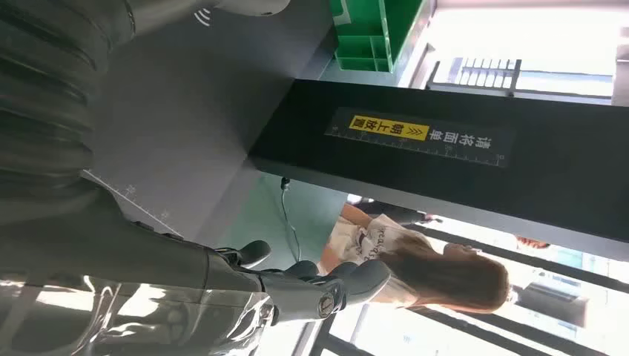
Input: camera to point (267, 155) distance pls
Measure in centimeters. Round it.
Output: I'd say 40 cm.
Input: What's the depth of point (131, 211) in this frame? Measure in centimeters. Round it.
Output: Depth: 29 cm.
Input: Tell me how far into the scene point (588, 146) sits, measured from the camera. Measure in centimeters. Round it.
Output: The camera is 29 cm from point (588, 146).
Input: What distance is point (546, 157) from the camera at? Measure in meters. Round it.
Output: Looks like 0.29 m.
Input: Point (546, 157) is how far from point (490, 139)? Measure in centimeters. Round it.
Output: 5 cm
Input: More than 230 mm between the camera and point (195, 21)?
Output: yes
